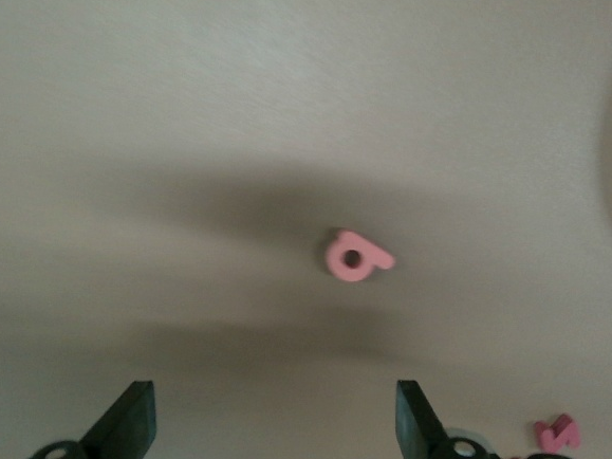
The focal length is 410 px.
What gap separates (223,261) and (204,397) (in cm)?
8.5

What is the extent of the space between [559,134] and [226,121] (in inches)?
6.85

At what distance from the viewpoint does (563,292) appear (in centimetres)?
24.0

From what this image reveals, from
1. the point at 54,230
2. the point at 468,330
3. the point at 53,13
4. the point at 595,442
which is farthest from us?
the point at 595,442

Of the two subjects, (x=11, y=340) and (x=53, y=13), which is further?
(x=11, y=340)

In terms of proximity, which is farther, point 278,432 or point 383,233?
point 278,432

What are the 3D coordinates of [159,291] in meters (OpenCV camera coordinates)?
(-0.080, 0.034, 0.221)

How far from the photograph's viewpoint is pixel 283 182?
0.696 feet

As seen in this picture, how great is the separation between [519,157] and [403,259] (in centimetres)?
8.2

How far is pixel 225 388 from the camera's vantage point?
0.238 m

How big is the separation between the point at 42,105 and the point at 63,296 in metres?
0.098

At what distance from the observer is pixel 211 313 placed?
0.742ft

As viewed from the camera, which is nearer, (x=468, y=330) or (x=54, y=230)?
(x=54, y=230)

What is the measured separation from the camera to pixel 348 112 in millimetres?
206

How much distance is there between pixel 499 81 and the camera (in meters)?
0.208

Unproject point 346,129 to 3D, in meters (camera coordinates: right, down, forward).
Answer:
(0.020, -0.050, 0.208)

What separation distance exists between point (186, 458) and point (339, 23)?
0.260 metres

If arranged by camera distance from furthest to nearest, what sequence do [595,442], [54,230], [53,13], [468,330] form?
1. [595,442]
2. [468,330]
3. [54,230]
4. [53,13]

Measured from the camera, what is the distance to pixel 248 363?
0.235m

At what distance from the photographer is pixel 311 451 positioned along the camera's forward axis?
25.3cm

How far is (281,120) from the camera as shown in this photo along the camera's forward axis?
204 mm

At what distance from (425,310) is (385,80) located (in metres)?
0.128

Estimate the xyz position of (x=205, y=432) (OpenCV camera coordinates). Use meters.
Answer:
(-0.061, 0.122, 0.244)
